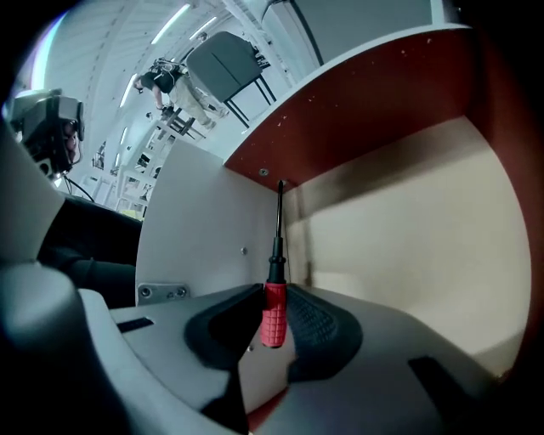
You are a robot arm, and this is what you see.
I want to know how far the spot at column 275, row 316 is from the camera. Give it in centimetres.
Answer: 9.8 cm.
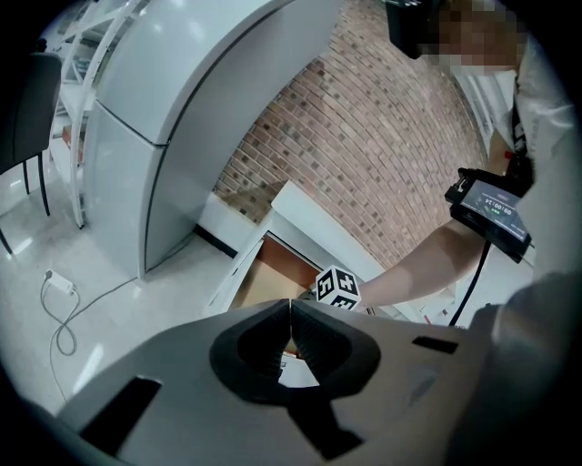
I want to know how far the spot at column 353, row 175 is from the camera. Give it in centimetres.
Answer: 84.5 cm.
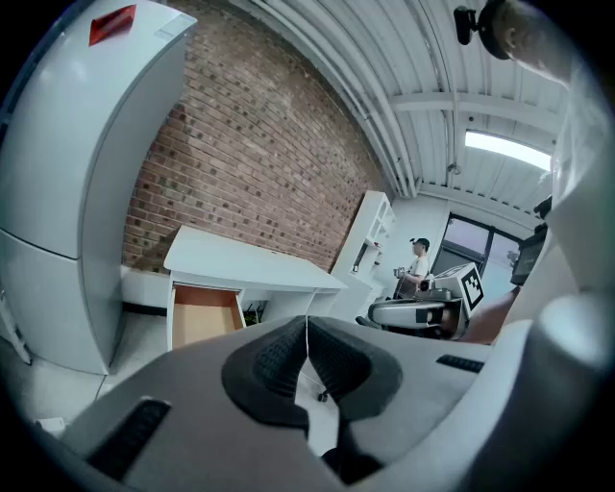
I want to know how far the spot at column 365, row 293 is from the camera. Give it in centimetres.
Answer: 161.0 cm.
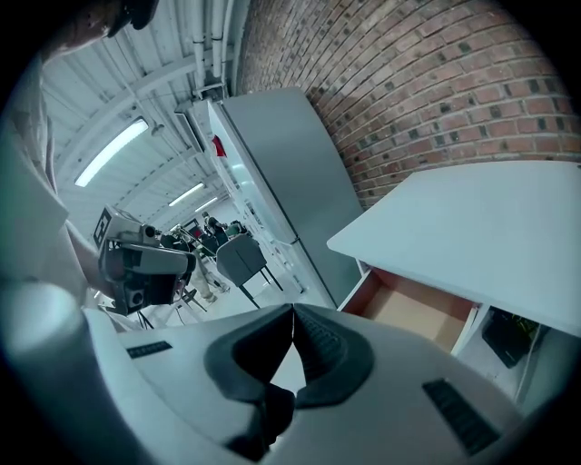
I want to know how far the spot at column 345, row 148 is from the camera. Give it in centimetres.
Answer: 77.6 cm.
